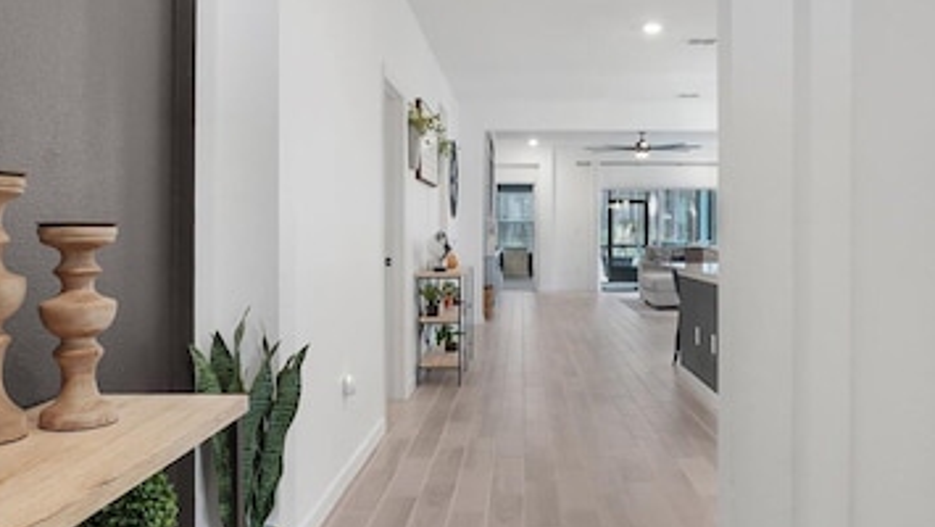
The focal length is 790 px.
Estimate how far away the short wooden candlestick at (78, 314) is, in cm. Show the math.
Edge pixels: (78, 222), (78, 431)
Actual span ≈ 30.6 cm
Span in pixels = 431 - 222 = 209 px
Depth = focal length * actual span / span in pixels = 790 * 30.6 / 209 = 115.7 cm
